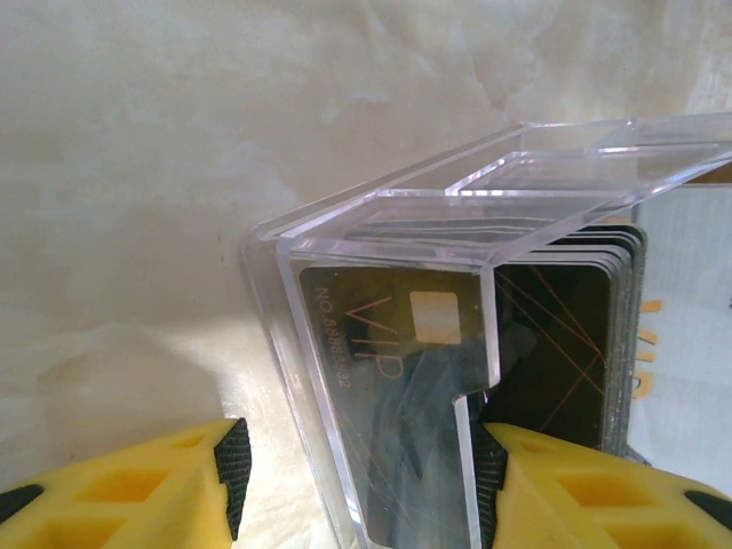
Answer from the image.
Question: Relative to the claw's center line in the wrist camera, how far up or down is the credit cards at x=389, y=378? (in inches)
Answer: 0.7 inches up

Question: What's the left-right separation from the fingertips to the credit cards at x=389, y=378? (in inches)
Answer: 0.2 inches to the right

